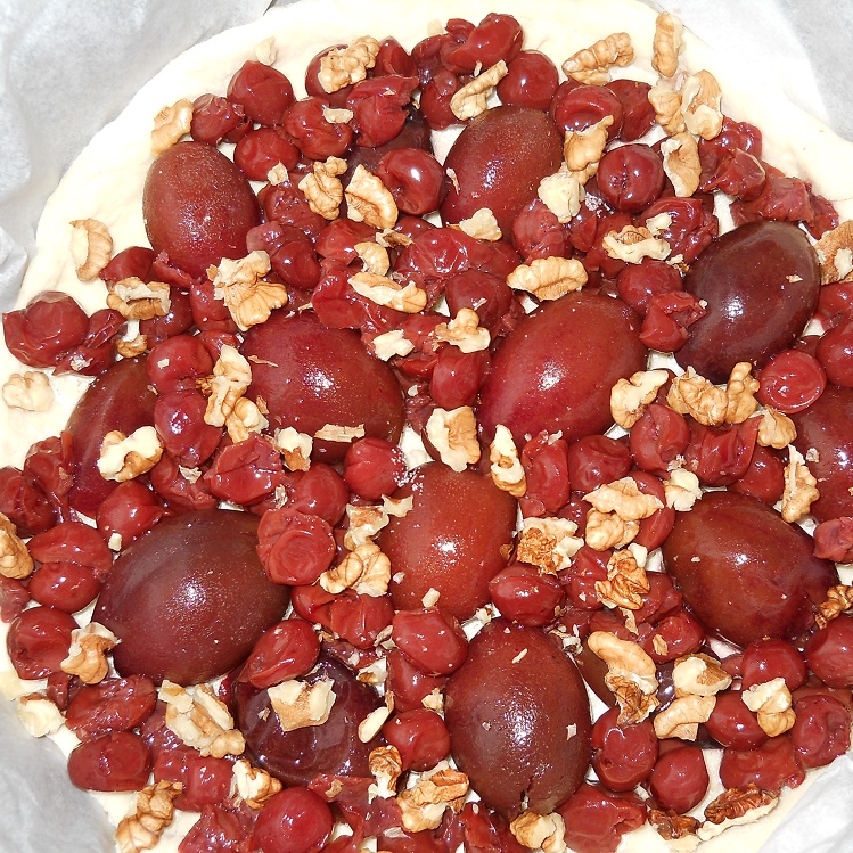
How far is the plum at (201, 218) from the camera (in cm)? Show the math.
Endpoints: (196, 141), (196, 278)
True span ≈ 3.9 cm
Span in pixels = 278 − 141 = 137 px
Focal length ≈ 1350 px
Distance from the camera = focal length × true span / span in pixels = 1350 × 3.9 / 137 = 38.4 cm
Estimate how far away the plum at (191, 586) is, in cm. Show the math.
Endpoints: (96, 601), (289, 601)
True span ≈ 5.0 cm
Span in pixels = 289 − 96 = 193 px
Distance from the camera = focal length × true span / span in pixels = 1350 × 5.0 / 193 = 35.0 cm
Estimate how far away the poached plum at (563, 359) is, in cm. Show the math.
Endpoints: (489, 369), (645, 368)
True span ≈ 4.2 cm
Span in pixels = √((645 − 489)² + (369 − 368)²) = 156 px
Distance from the camera = focal length × true span / span in pixels = 1350 × 4.2 / 156 = 36.3 cm
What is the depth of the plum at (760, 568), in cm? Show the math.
Endpoints: (674, 520), (812, 619)
True span ≈ 4.4 cm
Span in pixels = √((812 − 674)² + (619 − 520)²) = 170 px
Distance from the camera = focal length × true span / span in pixels = 1350 × 4.4 / 170 = 34.9 cm
